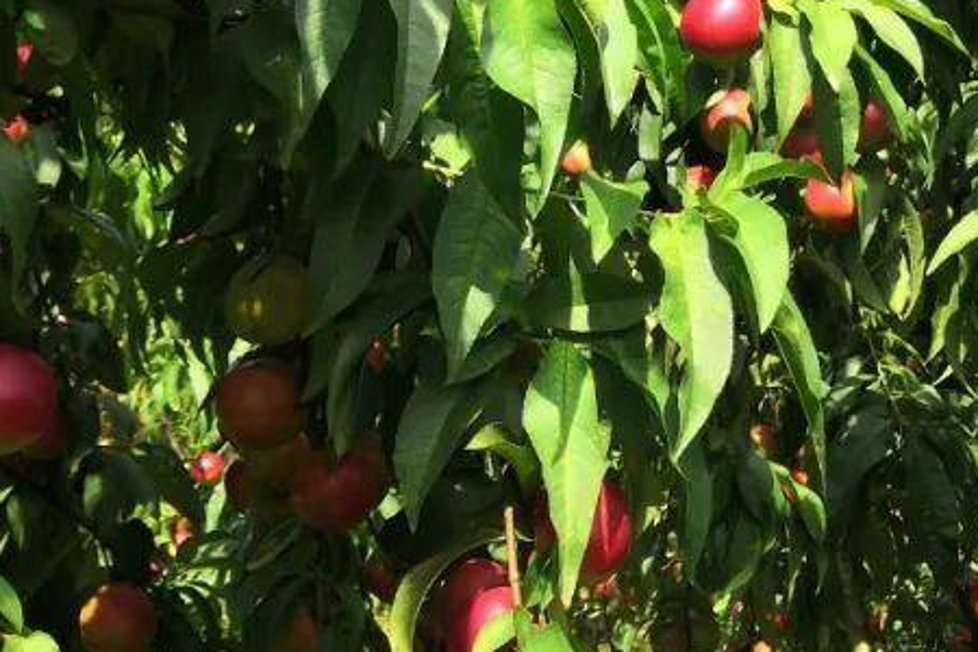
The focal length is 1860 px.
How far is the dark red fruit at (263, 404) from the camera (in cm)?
121.0
